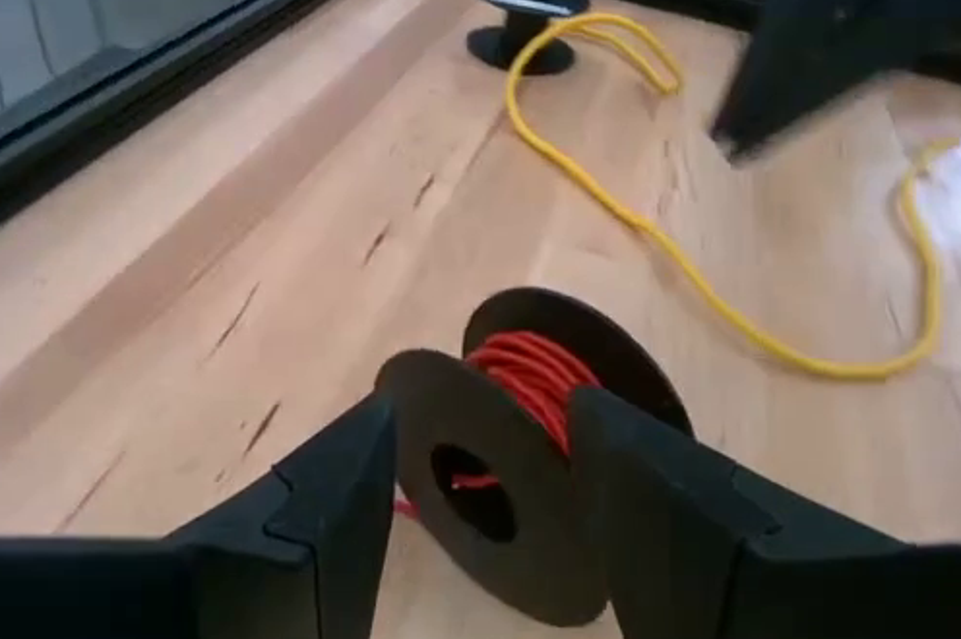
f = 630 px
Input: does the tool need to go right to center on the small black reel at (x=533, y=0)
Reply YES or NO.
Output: YES
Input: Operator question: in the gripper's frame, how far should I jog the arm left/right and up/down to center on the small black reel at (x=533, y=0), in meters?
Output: right 0.049 m, up 0.098 m
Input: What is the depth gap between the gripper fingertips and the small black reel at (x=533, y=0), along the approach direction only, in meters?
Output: 0.286 m
